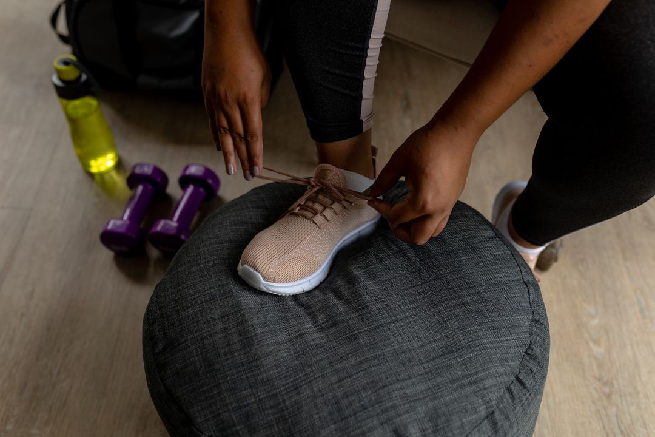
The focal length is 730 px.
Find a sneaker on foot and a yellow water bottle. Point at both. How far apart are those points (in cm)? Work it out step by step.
Sneaker on foot: at (308, 234), depth ≈ 93.2 cm
Yellow water bottle: at (83, 116), depth ≈ 121.9 cm
Offset across the image ≈ 42.7 cm
Depth offset = 121.9 − 93.2 = 28.7 cm
Straight-line distance = √(offset across the image² + depth offset²) = √(42.7² + 28.7²) = 51.4 cm
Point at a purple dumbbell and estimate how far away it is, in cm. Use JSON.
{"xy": [185, 208], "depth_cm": 117.0}
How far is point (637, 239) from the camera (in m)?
1.217
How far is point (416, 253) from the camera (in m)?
0.932
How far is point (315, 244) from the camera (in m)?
0.935
